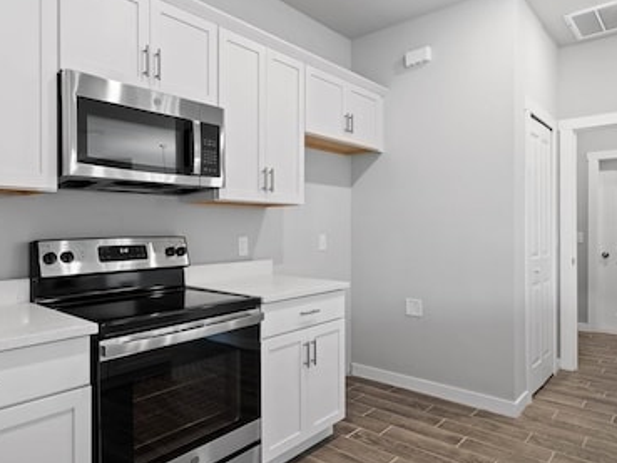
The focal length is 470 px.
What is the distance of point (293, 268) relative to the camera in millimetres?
3431

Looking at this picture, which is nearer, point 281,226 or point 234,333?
point 234,333

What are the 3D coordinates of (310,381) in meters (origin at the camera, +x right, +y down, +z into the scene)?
(0.00, 0.82, 2.55)

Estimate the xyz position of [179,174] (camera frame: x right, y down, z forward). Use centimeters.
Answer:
(-63, -28, 222)

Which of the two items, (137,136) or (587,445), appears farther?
(587,445)

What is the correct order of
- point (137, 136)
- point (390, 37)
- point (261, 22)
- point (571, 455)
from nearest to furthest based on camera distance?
point (137, 136)
point (571, 455)
point (261, 22)
point (390, 37)

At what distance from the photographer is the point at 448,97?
11.4 feet

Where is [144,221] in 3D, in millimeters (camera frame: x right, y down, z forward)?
(-877, -55, 2431)

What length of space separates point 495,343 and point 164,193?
7.92ft

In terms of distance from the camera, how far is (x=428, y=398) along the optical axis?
3528 millimetres

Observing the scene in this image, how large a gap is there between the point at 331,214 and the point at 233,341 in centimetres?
192

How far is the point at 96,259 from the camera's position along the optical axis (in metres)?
2.12

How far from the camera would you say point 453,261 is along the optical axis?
348 cm

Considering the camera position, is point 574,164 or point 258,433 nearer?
point 258,433

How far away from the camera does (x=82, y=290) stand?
2.07 meters

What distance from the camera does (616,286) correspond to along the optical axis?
580 cm

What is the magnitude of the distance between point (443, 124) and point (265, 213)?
1496mm

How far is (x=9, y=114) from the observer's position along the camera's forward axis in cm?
165

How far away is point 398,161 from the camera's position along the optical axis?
373cm

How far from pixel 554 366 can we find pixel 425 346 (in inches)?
54.7

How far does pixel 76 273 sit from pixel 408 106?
2.72 meters

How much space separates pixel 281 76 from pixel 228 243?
1.08 m

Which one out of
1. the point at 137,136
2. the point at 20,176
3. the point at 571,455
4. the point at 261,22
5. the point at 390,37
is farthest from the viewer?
the point at 390,37
